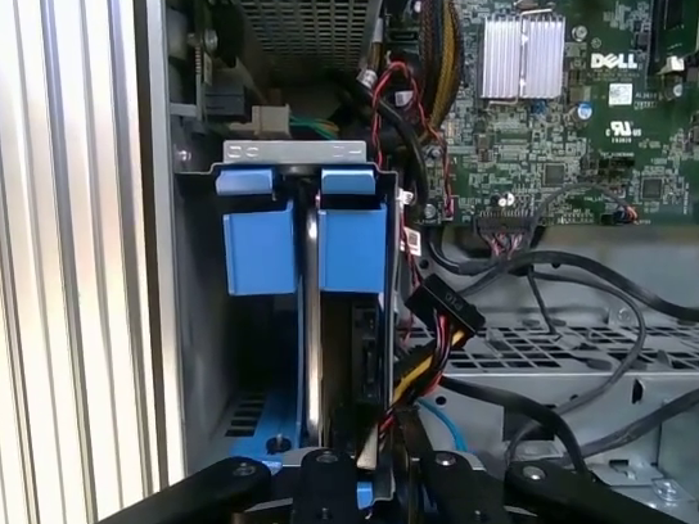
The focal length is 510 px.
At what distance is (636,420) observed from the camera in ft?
0.732

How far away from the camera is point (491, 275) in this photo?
0.977 ft

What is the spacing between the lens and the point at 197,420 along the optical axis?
0.181 metres

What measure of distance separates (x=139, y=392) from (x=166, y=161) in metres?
0.223

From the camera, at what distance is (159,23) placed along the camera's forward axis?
0.140 metres

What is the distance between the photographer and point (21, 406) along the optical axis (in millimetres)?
315

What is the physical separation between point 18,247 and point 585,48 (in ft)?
1.164

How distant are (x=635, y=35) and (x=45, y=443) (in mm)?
433

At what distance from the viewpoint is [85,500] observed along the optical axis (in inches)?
12.65

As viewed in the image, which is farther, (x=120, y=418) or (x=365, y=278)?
(x=120, y=418)

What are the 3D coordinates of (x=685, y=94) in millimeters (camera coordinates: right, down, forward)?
(192, -96, 296)

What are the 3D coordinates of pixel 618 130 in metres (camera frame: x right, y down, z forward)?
(0.154, -0.076, 0.296)

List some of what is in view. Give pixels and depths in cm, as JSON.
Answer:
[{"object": "ribbed silver heat sink", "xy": [521, 55], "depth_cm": 28.3}, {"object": "disk", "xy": [355, 247], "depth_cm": 16.1}, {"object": "green circuit board", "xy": [591, 152], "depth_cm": 29.8}, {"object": "perforated grey cage", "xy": [566, 349], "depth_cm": 26.5}]

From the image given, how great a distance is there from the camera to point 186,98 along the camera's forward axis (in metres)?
0.162

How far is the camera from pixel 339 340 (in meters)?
0.170

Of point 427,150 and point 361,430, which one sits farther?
point 427,150

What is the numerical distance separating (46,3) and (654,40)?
348mm

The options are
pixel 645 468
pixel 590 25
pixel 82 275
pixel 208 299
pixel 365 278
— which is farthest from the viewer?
pixel 82 275
